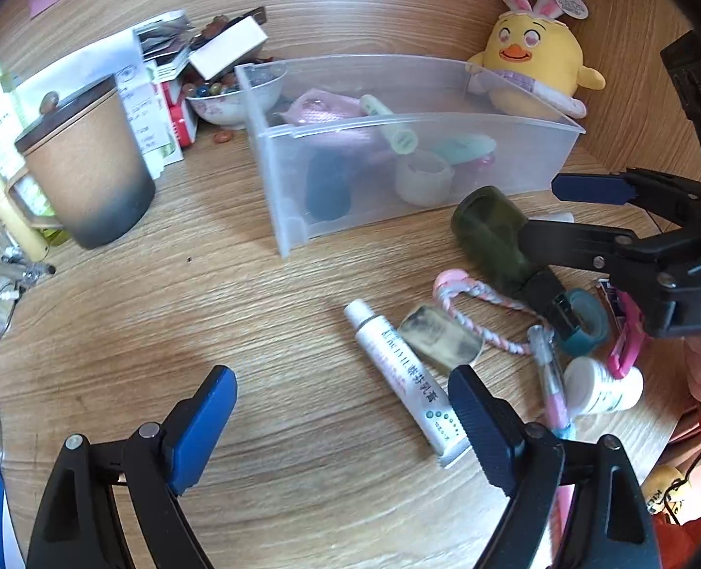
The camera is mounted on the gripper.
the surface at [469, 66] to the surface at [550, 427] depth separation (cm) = 14.2
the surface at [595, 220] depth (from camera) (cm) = 21.0
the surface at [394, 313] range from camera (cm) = 14.9
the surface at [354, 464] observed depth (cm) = 10.6
